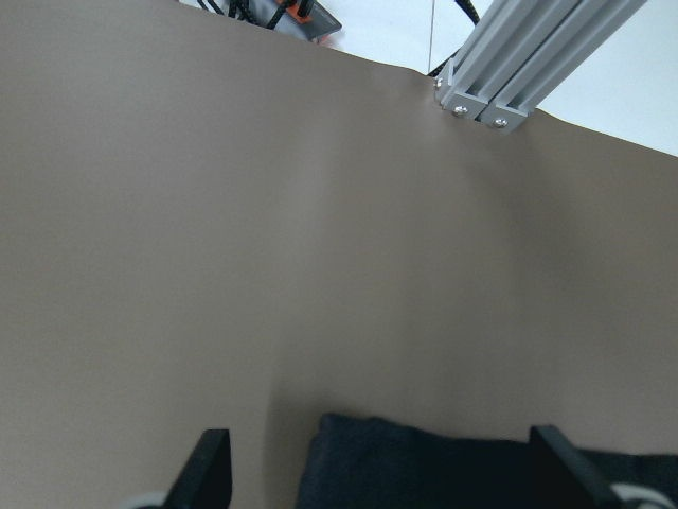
Does the camera see the spot at pixel (366, 363) from a shorter distance than the spot at pixel (350, 185)?
A. No
B. Yes
=> B.
How far off is the spot at pixel (471, 278) from whoever took this picture?
A. 150 millimetres
B. 326 millimetres
C. 481 millimetres
D. 222 millimetres
=> B.
Please compute the straight-line distance between the spot at pixel (32, 19) and the spot at pixel (353, 16).
A. 417 millimetres
B. 150 millimetres
C. 211 millimetres
D. 296 millimetres
=> D.
What's the camera depth reading for the spot at pixel (647, 269)?
A. 595 millimetres
B. 955 millimetres
C. 231 millimetres
D. 370 millimetres
=> D.
